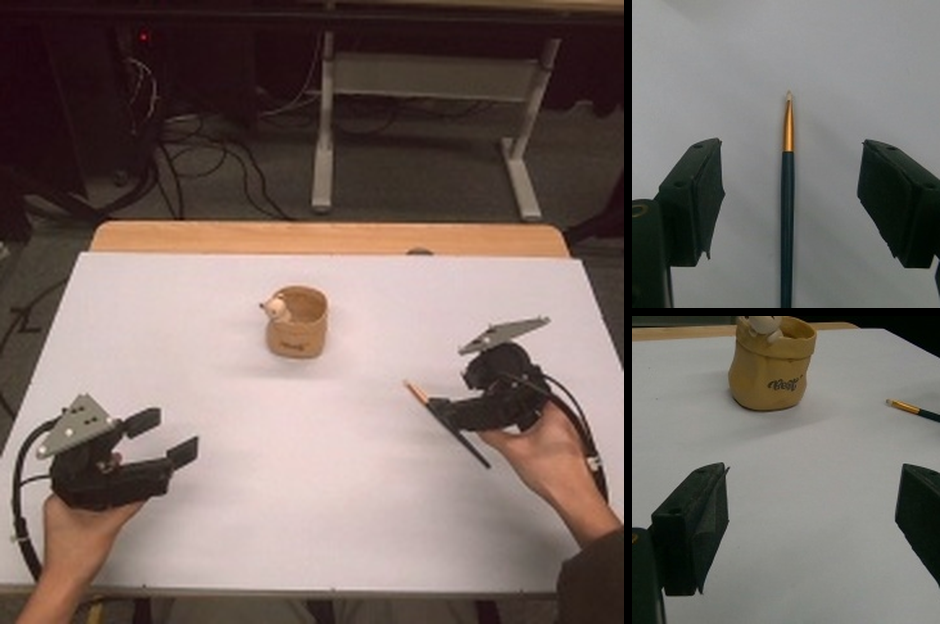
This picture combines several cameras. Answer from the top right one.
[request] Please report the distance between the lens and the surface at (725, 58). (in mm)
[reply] ~197 millimetres
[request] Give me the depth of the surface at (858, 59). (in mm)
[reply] ~205 millimetres
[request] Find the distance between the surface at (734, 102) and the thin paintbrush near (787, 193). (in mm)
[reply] ~72 millimetres
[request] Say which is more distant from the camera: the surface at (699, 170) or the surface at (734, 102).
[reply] The surface at (734, 102)
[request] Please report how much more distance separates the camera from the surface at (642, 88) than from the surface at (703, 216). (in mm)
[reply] ~107 millimetres
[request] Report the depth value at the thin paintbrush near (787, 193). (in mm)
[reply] ~165 millimetres
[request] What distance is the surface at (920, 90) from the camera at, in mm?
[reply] ~200 millimetres
